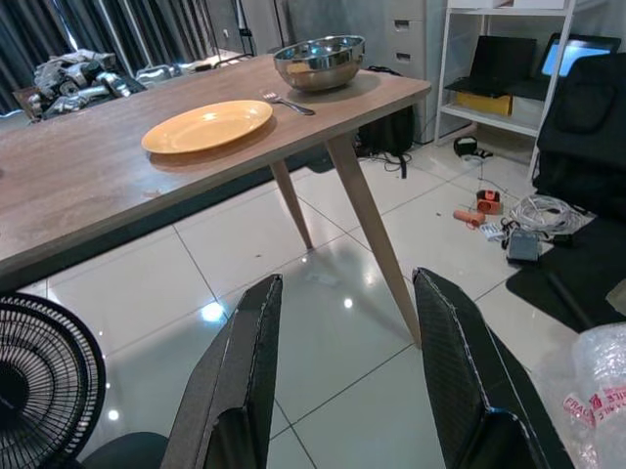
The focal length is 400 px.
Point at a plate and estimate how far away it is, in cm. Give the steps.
Pixel: (211, 126)
Edges: (142, 145), (272, 109)
Size in pixels = √((272 - 142)² + (145 - 109)²) = 135 px
Physical size ≈ 20.3 cm
Distance from the camera = focal length × physical size / size in pixels = 400 × 20.3 / 135 = 60.1 cm
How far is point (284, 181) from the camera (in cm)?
119.9
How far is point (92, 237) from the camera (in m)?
0.45
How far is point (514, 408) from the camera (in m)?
0.07
